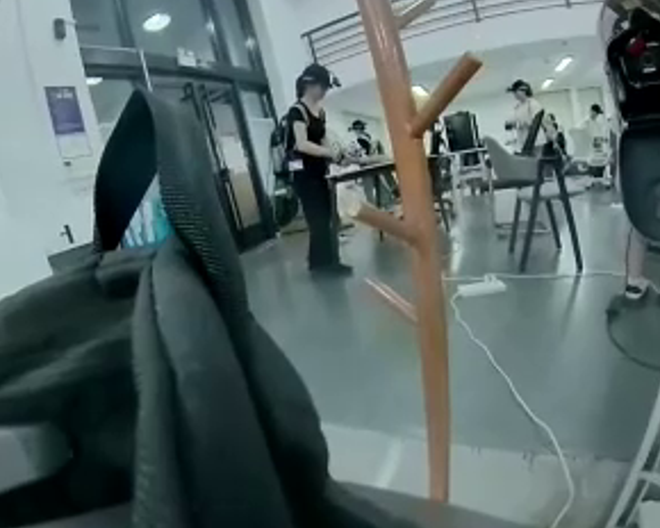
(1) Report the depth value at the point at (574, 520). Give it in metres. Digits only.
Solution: 0.56
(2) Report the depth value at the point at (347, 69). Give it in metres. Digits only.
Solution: 5.86
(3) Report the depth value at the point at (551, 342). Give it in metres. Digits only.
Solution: 1.16
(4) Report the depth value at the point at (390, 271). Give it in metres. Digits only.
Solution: 2.39
